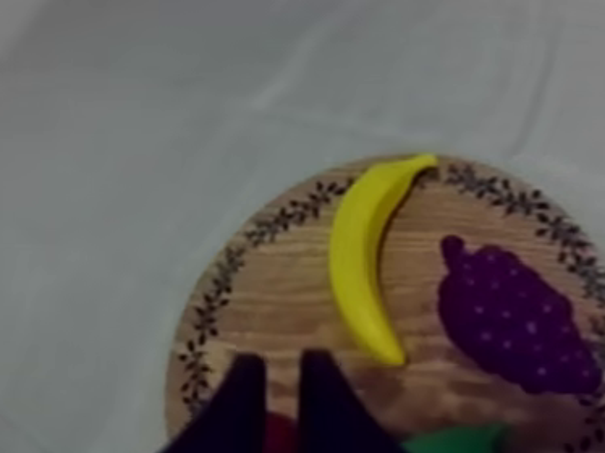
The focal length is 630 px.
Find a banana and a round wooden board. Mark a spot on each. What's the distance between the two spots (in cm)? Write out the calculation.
Banana: at (369, 204), depth ≈ 41.6 cm
Round wooden board: at (259, 311), depth ≈ 44.0 cm
Difference across the image ≈ 10.4 cm
Depth difference = 44.0 - 41.6 = 2.4 cm
Straight-line distance = √(difference across the image² + depth difference²) = √(10.4² + 2.4²) = 10.7 cm
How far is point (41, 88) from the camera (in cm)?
66.8
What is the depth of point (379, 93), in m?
0.495
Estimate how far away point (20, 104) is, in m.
0.669
